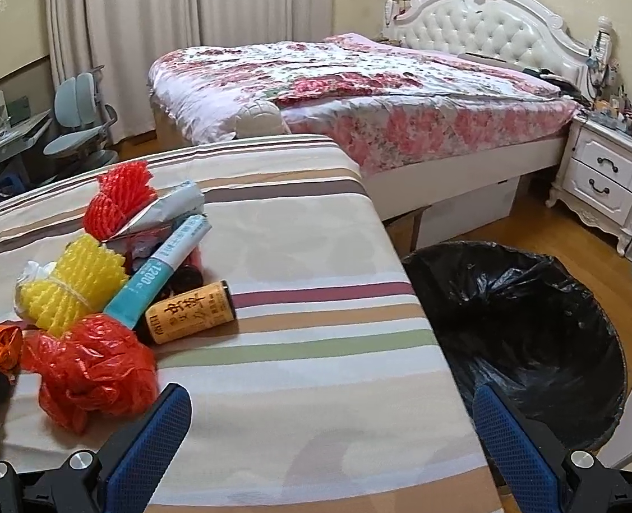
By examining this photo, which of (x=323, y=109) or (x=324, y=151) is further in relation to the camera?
(x=323, y=109)

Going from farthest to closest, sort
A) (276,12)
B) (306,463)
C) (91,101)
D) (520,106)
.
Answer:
(276,12), (91,101), (520,106), (306,463)

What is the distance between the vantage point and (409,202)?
3.329 ft

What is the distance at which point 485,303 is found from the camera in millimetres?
353

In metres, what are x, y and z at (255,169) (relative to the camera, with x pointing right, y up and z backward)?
(-0.066, 0.096, -0.368)

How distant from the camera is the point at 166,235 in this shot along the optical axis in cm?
22.8

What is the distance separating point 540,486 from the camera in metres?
0.055

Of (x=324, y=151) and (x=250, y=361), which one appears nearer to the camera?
(x=250, y=361)

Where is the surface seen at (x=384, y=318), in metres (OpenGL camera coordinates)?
(0.041, -0.036, -0.199)

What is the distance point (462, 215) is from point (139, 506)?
4.543 feet

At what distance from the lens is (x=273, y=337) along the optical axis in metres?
0.186

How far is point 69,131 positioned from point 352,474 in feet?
9.188

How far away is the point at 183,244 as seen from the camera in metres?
0.204

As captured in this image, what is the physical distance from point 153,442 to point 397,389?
0.120m

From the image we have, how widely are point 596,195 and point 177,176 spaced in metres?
1.806

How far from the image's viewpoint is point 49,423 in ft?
0.440

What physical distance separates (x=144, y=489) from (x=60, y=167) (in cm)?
290.2

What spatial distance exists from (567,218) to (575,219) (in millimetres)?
67

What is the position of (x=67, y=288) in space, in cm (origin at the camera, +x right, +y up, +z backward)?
(-14.3, -1.4, -16.0)

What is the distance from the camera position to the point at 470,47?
191.4 cm

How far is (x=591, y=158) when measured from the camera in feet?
4.105

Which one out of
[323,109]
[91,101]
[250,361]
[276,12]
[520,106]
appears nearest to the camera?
[250,361]

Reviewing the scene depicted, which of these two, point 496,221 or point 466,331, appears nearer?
point 466,331
